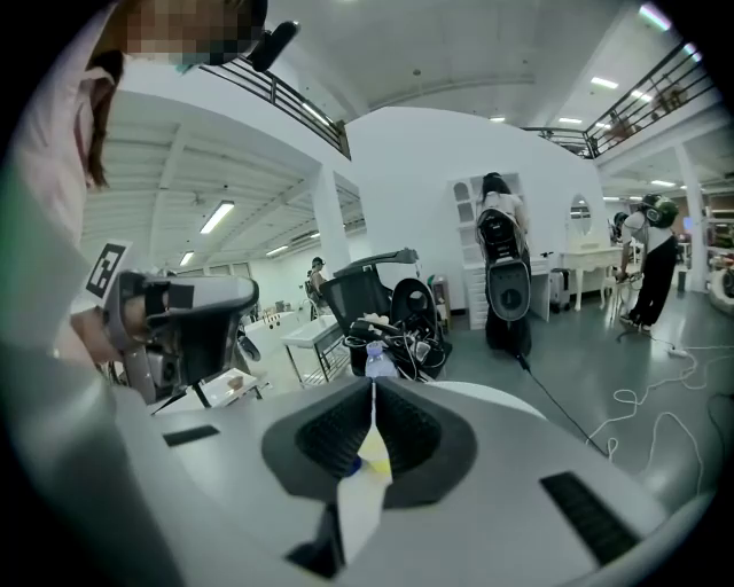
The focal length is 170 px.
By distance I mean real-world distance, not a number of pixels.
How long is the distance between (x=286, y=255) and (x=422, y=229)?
4.582 m

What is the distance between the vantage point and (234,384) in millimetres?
833

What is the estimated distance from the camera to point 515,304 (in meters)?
1.003

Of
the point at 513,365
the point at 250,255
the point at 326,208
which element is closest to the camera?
the point at 513,365

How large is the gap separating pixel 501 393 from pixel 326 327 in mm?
1565

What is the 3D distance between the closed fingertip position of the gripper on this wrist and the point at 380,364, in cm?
24.7

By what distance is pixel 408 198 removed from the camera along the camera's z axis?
2.301 meters

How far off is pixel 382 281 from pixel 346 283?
1.060 ft

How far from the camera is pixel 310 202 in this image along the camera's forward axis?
3096mm

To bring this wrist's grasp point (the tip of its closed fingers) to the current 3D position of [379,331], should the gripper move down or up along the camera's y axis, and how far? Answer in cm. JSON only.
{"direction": "down", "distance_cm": 12.7}

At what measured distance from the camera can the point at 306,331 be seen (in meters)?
1.658

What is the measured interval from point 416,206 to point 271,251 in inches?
181.04

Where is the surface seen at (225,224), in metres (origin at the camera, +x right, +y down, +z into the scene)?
(-3.074, -1.398, 2.782)

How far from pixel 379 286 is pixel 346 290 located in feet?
0.978

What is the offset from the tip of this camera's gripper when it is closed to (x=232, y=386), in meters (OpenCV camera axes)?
(-0.869, 0.538, 0.701)

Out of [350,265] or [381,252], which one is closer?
[350,265]

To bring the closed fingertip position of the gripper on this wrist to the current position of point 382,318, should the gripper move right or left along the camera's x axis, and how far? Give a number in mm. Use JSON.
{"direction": "right", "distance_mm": 48}

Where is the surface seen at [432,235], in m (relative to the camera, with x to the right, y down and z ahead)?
(0.830, -0.789, 2.296)

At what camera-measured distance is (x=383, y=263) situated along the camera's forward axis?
1.306 meters

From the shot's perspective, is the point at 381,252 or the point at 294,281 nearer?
the point at 381,252

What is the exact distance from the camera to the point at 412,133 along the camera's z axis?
202.2 centimetres

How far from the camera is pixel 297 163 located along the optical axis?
5.312 feet

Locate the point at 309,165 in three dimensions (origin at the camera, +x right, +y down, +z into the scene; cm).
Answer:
(-77.4, -150.6, 172.0)

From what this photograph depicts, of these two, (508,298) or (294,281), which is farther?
(294,281)

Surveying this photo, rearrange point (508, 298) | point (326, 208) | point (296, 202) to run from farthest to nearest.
1. point (296, 202)
2. point (326, 208)
3. point (508, 298)

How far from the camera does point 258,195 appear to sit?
2.335 m

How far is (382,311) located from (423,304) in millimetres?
302
